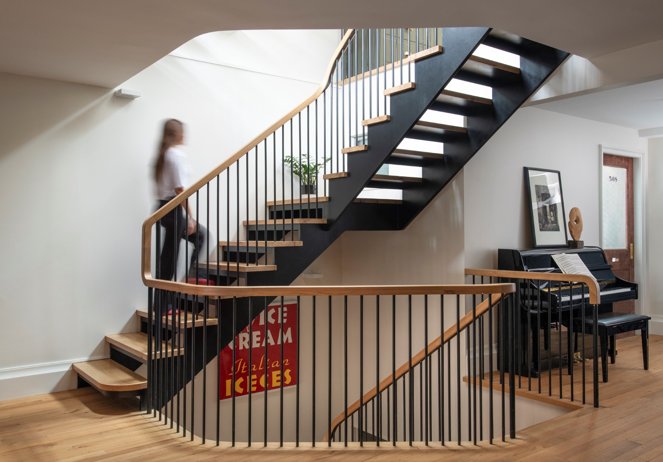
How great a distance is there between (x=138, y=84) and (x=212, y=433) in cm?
351

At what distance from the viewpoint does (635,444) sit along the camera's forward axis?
3031mm

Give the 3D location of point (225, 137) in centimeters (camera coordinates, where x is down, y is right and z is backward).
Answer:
(-96, -109, -514)

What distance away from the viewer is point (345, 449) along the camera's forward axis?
281cm

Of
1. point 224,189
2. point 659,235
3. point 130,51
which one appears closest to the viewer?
point 130,51

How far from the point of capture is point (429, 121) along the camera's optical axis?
495 cm

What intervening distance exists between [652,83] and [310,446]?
167 inches

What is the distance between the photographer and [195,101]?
494 centimetres

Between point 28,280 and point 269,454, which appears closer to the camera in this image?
point 269,454

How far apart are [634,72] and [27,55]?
13.9 feet

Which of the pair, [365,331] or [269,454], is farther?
[365,331]

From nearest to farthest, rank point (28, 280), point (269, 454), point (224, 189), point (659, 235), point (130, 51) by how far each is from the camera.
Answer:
point (269, 454), point (130, 51), point (28, 280), point (224, 189), point (659, 235)

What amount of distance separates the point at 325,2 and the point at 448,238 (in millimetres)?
2895

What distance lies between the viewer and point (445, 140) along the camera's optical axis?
4.48 meters

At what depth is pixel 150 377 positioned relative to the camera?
140 inches

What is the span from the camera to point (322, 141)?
5633 mm

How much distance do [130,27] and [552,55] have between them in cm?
301

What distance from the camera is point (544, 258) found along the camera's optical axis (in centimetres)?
477

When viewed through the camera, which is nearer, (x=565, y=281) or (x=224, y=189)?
(x=565, y=281)

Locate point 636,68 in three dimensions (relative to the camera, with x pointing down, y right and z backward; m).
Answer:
(-1.12, 2.11, -3.47)

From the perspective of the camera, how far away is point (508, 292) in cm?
298

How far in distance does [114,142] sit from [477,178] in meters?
3.37

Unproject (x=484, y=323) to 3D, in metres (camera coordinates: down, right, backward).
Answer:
(0.88, 1.45, -4.76)
